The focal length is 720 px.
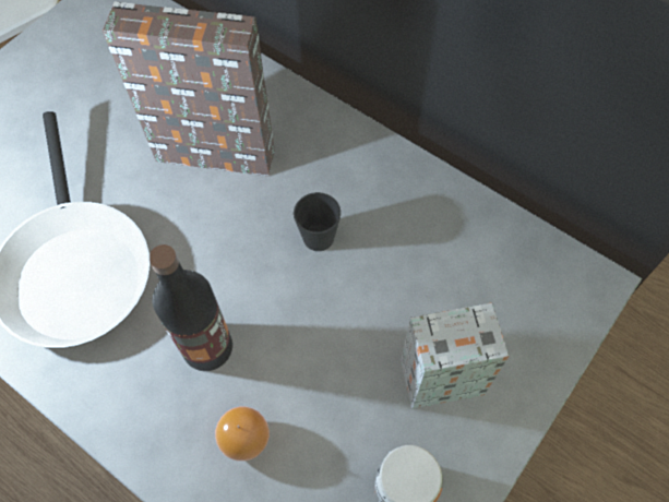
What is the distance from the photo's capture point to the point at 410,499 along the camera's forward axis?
87.6 centimetres

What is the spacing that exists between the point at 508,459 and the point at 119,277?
2.081 feet

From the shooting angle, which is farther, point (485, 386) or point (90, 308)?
point (90, 308)

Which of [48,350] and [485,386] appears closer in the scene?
[485,386]

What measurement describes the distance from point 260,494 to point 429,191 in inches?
21.32

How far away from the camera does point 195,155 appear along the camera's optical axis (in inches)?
46.52

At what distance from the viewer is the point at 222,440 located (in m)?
0.953

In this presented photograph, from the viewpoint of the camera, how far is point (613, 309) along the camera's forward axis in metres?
1.092

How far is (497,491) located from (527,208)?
0.482 m

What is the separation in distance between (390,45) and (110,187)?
512 mm

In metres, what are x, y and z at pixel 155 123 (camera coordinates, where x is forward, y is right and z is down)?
(1.118, -0.278, -0.197)

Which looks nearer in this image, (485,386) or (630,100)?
(630,100)

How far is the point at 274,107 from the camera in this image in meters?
1.269

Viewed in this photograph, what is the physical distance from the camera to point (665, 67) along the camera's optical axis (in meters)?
0.843

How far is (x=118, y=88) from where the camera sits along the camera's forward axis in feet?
4.238

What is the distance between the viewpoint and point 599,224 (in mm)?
1137

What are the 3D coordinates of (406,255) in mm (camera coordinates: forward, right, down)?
(1136, 113, 8)
